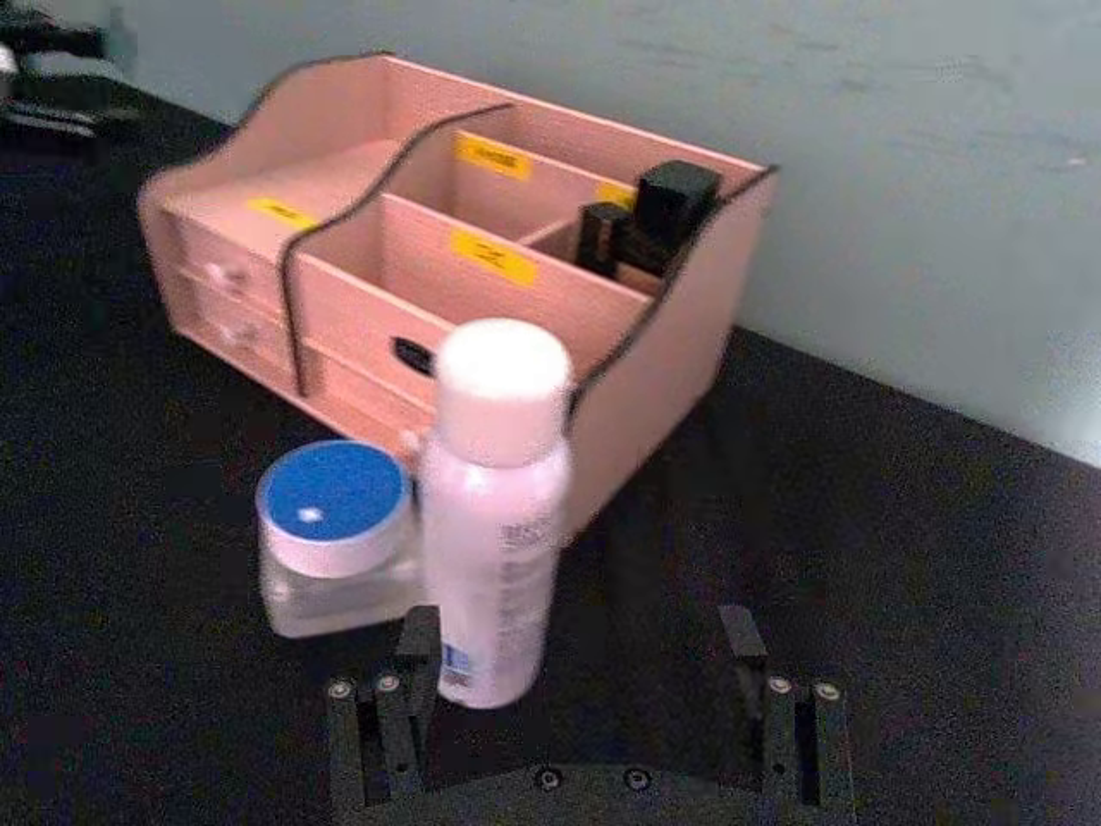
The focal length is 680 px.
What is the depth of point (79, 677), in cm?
24.5
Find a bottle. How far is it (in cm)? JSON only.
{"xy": [494, 460], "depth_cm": 17.7}
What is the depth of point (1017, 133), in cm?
35.8
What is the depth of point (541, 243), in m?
0.34
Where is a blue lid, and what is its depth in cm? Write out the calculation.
Location: (331, 491)
Edge pixels: (260, 491), (406, 491)
Apparent span = 406 − 260 = 146 px
Actual span ≈ 5.3 cm
Distance = focal length × actual span / apparent span = 680 × 5.3 / 146 = 24.7 cm
